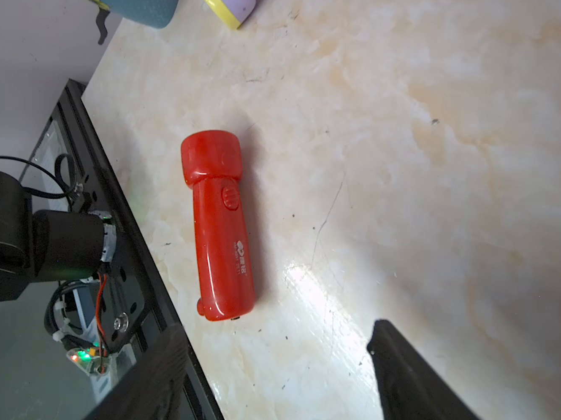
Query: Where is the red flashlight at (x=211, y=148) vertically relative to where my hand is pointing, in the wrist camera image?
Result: That's 1.2 centimetres up, gripper frame.
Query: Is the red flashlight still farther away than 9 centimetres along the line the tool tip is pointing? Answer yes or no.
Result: Yes.
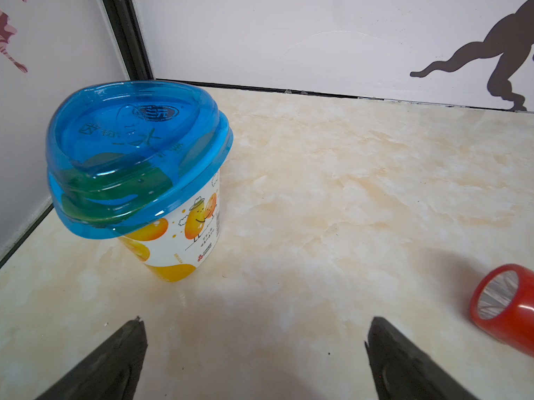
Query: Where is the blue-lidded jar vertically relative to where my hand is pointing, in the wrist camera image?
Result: That's 6.2 centimetres up, gripper frame.
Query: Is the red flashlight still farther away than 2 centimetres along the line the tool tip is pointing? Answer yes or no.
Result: Yes.
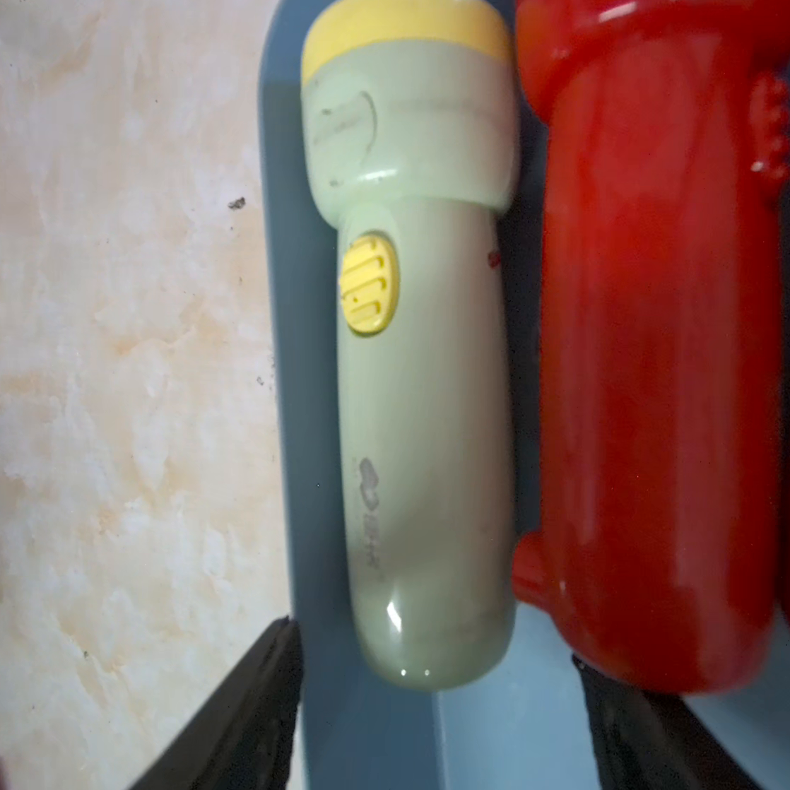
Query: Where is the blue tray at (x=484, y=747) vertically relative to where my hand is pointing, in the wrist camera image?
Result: That's 5.1 centimetres down, gripper frame.
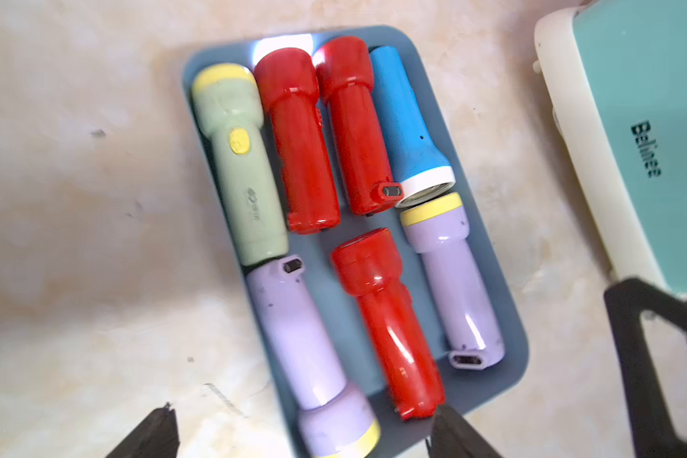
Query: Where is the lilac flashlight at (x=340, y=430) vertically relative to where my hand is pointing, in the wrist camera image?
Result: That's 8.6 centimetres down, gripper frame.
